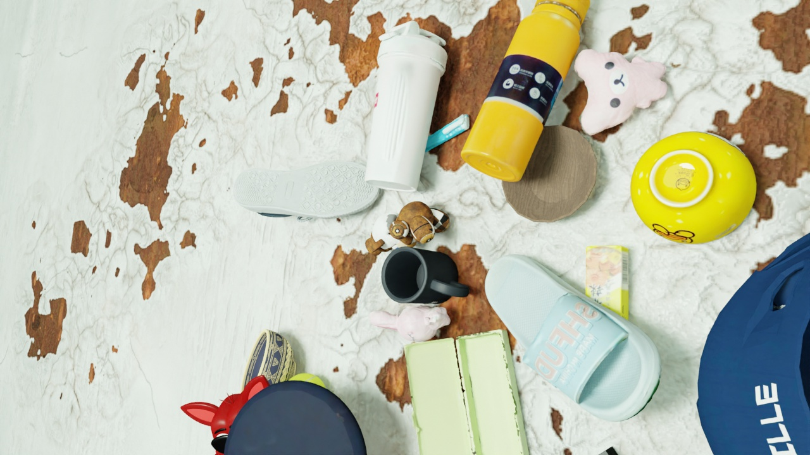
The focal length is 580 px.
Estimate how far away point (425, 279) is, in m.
0.710
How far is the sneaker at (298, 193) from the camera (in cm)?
89.3
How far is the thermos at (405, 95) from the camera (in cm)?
78.5
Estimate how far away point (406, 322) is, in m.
0.742
